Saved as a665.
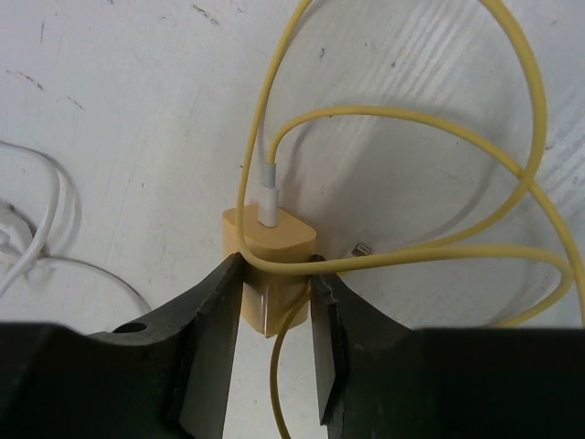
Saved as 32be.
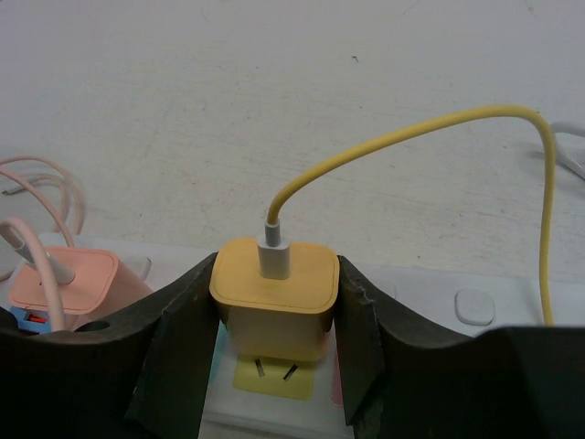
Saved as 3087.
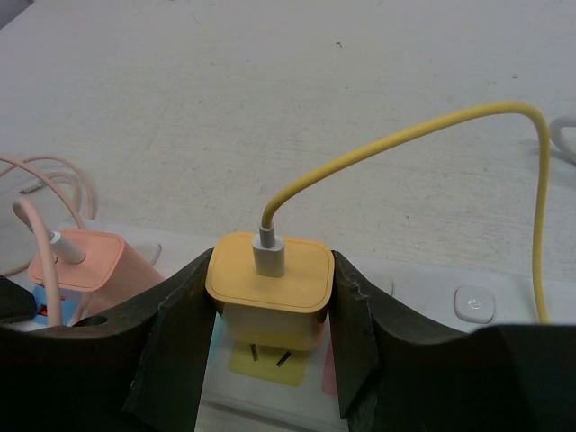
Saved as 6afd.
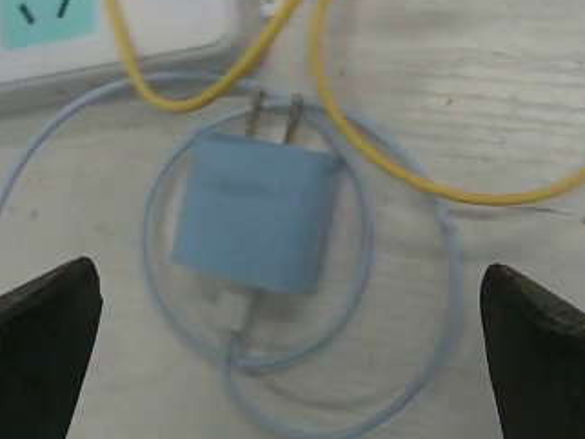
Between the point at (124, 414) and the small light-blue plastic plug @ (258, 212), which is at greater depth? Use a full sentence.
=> In this photo, of the point at (124, 414) and the small light-blue plastic plug @ (258, 212), the more distant one is the point at (124, 414).
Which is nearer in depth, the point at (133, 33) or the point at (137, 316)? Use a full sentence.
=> Between the point at (133, 33) and the point at (137, 316), the one closer to the camera is the point at (133, 33).
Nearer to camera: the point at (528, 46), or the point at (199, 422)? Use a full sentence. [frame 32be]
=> In the comparison between the point at (528, 46) and the point at (199, 422), the closer to the camera is the point at (199, 422).
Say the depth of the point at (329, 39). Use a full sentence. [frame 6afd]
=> The distance from the camera to the point at (329, 39) is 22.2 cm.
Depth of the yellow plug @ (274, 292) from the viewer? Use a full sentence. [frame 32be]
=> Measured from the camera, the yellow plug @ (274, 292) is 11.4 cm away.
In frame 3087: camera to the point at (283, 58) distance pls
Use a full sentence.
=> The photo places the point at (283, 58) at a depth of 32.9 cm.
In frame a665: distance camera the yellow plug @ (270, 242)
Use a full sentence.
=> The range from the camera to the yellow plug @ (270, 242) is 14.2 cm.
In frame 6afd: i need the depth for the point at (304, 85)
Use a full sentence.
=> In camera coordinates, the point at (304, 85) has a depth of 22.5 cm.
